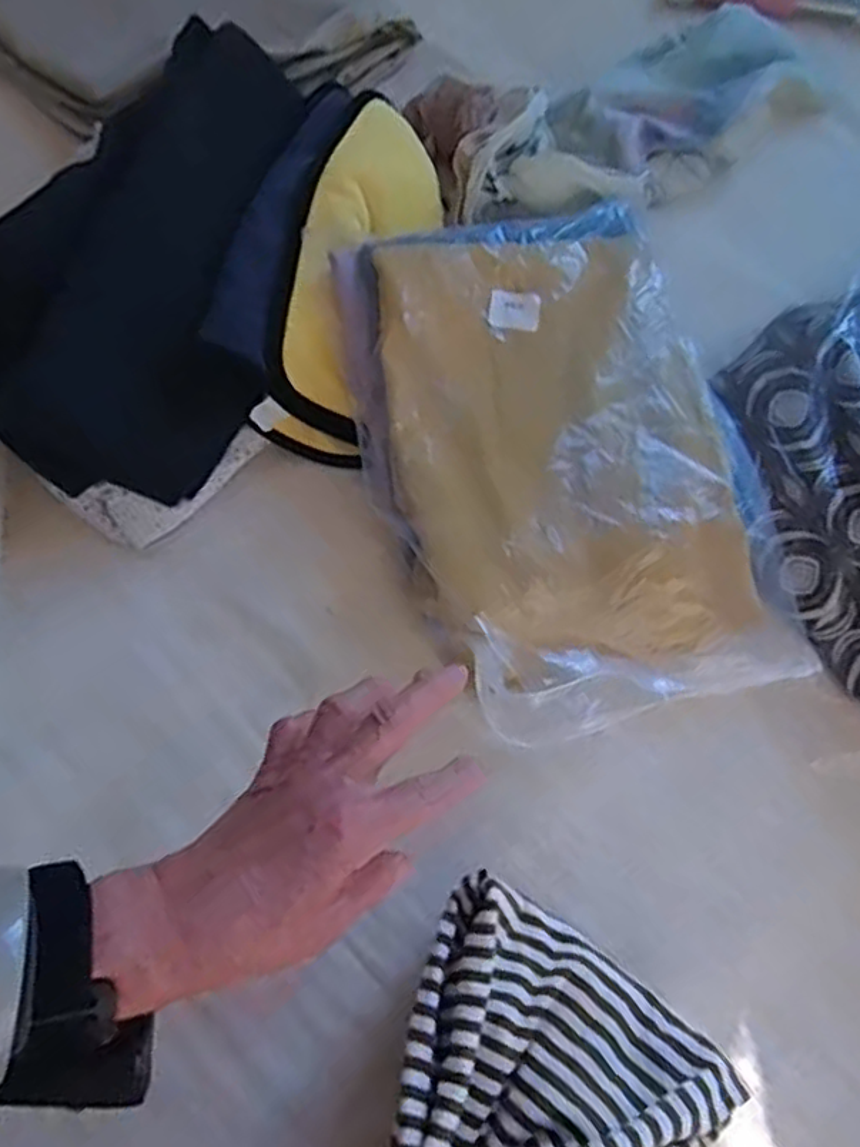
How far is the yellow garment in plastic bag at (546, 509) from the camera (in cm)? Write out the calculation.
Edges: (455, 227), (646, 710)
Physical size ≈ 34.9 cm
Apparent size = √((646 - 455)² + (710 - 227)²) = 519 px
Focal length ≈ 820 px
Depth = focal length · physical size / apparent size = 820 · 34.9 / 519 = 55.1 cm
